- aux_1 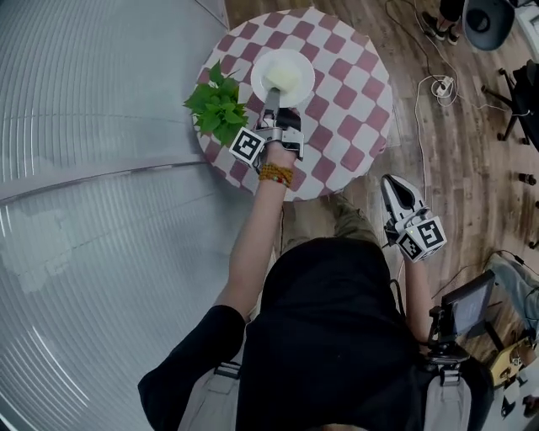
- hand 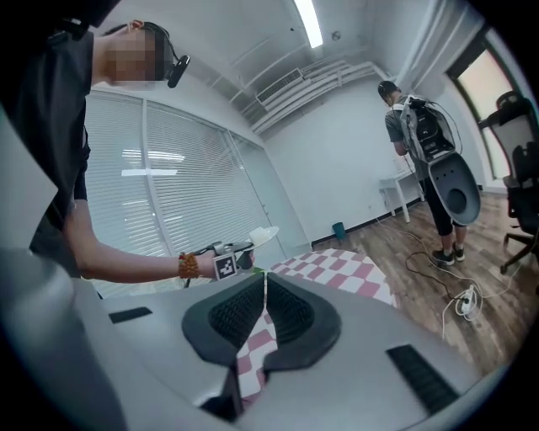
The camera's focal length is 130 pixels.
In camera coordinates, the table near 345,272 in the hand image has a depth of 0.4 m.
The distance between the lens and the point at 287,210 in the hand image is 2.2 m.
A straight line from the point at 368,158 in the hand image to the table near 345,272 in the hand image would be 2.5 m long.
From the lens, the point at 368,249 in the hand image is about 1.5 m away.
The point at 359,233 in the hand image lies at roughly 2.1 m from the camera.
